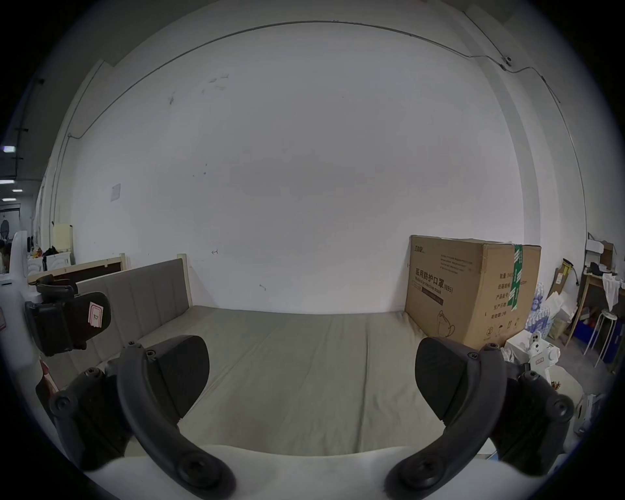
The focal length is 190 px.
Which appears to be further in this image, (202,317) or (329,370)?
(202,317)

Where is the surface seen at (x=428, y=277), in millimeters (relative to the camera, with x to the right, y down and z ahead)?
(599, 139, 833)

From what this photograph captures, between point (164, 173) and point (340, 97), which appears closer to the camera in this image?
point (340, 97)

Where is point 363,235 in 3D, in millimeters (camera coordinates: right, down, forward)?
(296, -84, 1041)

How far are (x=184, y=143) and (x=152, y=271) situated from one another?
97.4cm

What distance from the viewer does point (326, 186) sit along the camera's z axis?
102.1cm

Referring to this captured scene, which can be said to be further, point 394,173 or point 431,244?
point 394,173

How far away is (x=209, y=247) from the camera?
1.102 meters

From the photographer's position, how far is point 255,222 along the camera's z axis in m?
1.068

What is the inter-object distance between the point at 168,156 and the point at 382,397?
192.8cm

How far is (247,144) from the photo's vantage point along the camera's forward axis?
3.335 ft

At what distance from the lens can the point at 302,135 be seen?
992 millimetres

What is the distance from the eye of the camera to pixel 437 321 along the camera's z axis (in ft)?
2.296

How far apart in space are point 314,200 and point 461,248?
2.581ft

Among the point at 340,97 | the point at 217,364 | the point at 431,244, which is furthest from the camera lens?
the point at 340,97

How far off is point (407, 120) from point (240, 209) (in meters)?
1.247

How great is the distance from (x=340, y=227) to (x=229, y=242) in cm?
68.9

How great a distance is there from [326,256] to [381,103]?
1095mm

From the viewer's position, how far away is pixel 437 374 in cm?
5.9

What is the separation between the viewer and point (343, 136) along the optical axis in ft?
3.211

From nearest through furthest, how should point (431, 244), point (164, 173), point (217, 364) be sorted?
point (217, 364) < point (431, 244) < point (164, 173)

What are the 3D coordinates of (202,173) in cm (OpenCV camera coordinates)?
(-75.0, -52.5, 105.2)

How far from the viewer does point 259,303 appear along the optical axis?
3.683 feet
